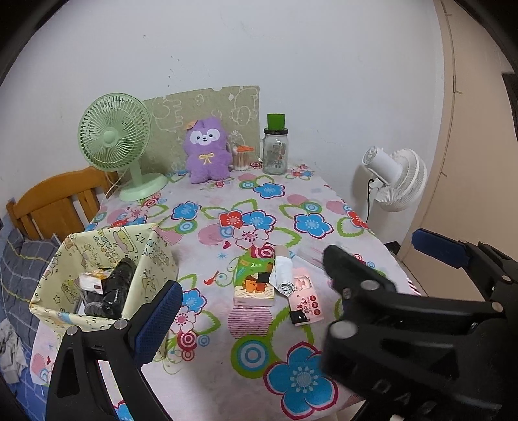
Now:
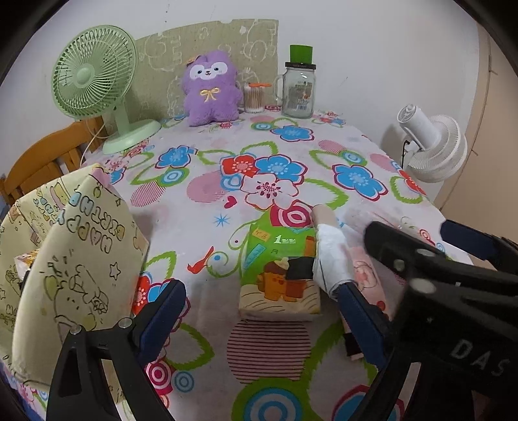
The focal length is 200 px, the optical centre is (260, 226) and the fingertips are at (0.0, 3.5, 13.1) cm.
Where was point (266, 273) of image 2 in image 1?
[247, 280]
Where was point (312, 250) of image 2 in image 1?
[270, 269]
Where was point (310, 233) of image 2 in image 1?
[270, 261]
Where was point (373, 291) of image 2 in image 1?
[308, 290]
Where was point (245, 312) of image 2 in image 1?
[237, 300]
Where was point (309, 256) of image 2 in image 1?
[269, 272]
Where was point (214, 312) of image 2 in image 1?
[220, 303]
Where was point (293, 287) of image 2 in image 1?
[260, 286]
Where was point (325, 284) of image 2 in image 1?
[277, 286]
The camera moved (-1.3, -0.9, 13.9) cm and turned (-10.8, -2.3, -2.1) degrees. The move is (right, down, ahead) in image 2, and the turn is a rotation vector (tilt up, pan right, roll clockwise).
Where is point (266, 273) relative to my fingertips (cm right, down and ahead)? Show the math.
In image 1: (247, 280)
Lens distortion: small
Corrected for the turn = (247, 280) rotated by (10.8, 2.3, 2.1) degrees = (254, 241)
Parallax in y = 241 - 273 = -32 px
Pixels from centre = 241 - 226 = 15 px
Depth = (focal length * move down - pixels from centre * move ahead) / parallax = (200 * (-0.9) - 15 * 13.9) / (-32) = (-180 - 208.5) / (-32) = -388.5 / (-32) = 12.1 cm
Right of the camera = (x - centre x) * depth / focal length = (266 - 260) * 12.1 / 200 = 0.4 cm
Down from the camera = (y - centre y) * depth / focal length = (273 - 226) * 12.1 / 200 = 2.8 cm
Offset = (right, down, depth) - fingertips = (0.4, 2.8, 12.1) - (0.0, 3.5, 13.1) = (0.4, -0.7, -1.0) cm
If I closed now, would that point be between the fingertips? yes
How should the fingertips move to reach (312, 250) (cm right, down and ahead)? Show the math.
In image 1: (270, 269)
Lens distortion: small
Corrected for the turn = (270, 269) rotated by (10.8, 2.3, 2.1) degrees = (277, 231)
Parallax in x = 277 - 312 = -35 px
Pixels from centre = 277 - 260 = 17 px
Depth = (focal length * move right - pixels from centre * move ahead) / parallax = (200 * (-1.3) - 17 * 13.9) / (-35) = (-260 - 236.3) / (-35) = -496.3 / (-35) = 14.2 cm
Right of the camera = (x - centre x) * depth / focal length = (312 - 260) * 14.2 / 200 = 3.7 cm
Down from the camera = (y - centre y) * depth / focal length = (250 - 226) * 14.2 / 200 = 1.7 cm
Offset = (right, down, depth) - fingertips = (3.7, 1.7, 14.2) - (0.0, 3.5, 13.1) = (3.7, -1.8, 1.1) cm
If I closed now, would that point be between the fingertips? no
